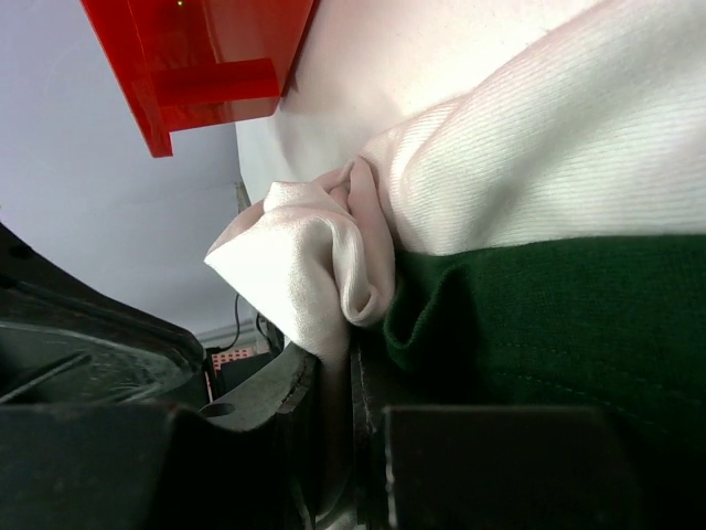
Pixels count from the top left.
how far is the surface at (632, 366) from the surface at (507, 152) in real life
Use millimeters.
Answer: That's roughly 38 mm.
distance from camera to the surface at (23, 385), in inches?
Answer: About 6.5 in from the camera.
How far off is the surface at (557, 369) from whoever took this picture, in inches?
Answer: Close to 2.8 in.
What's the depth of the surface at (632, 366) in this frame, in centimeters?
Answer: It's about 6.0 cm away.
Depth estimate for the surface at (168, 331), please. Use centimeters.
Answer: The surface at (168, 331) sits about 15.7 cm away.
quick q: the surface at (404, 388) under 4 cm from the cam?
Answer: Nope
